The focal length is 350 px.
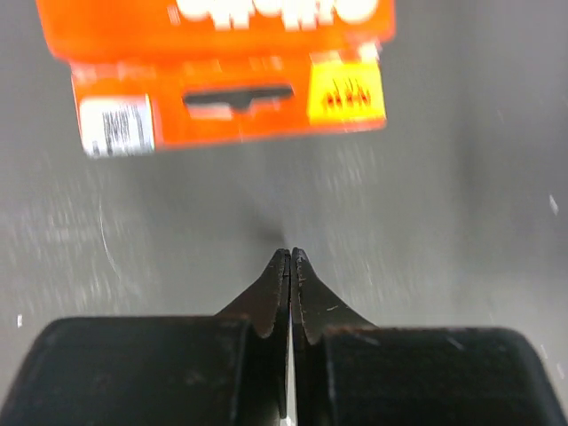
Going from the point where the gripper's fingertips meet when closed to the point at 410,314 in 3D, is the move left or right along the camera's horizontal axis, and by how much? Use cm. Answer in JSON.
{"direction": "right", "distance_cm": 6.1}

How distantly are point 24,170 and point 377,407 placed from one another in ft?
0.502

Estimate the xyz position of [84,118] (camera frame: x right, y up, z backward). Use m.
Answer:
(-0.061, 0.028, -0.102)

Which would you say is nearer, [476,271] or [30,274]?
[30,274]

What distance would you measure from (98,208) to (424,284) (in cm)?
15.4

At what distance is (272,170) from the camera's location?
14.8cm

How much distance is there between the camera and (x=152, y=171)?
14.0 centimetres

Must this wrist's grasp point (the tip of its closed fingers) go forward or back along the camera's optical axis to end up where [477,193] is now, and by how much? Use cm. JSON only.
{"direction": "forward", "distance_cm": 1.9}

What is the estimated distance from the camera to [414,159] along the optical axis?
0.519 ft

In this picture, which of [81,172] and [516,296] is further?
[516,296]

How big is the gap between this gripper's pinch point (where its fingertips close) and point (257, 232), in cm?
1.8

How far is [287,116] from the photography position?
11.3cm

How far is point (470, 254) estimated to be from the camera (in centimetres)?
17.5

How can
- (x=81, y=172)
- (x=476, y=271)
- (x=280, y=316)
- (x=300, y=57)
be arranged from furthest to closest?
(x=476, y=271), (x=81, y=172), (x=300, y=57), (x=280, y=316)

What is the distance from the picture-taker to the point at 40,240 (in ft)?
0.452

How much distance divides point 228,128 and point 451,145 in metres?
0.107

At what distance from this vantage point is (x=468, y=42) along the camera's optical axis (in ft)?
0.495

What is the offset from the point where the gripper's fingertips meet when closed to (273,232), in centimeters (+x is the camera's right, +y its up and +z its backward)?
(-0.7, 1.1, -0.5)

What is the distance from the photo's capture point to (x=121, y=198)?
0.140 meters

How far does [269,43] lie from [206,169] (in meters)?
0.058

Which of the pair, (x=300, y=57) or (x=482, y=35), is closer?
(x=300, y=57)

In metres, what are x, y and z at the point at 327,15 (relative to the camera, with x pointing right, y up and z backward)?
(0.012, 0.060, -0.104)

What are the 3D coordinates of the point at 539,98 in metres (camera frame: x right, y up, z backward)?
(0.119, 0.054, -0.163)

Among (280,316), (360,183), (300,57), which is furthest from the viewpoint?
(360,183)

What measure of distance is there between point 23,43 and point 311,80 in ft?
0.341

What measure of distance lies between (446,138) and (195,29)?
0.386ft

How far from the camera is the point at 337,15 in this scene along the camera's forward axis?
104 mm
